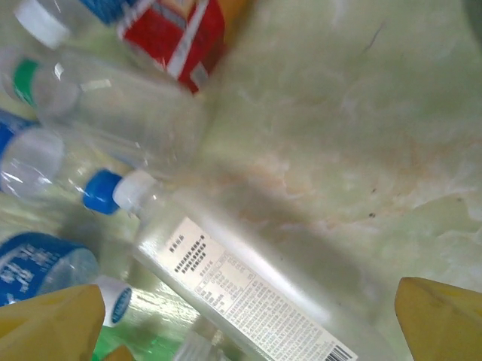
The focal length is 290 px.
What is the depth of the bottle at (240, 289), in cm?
17.8
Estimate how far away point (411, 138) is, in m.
0.213
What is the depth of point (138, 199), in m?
0.193
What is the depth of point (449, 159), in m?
0.210
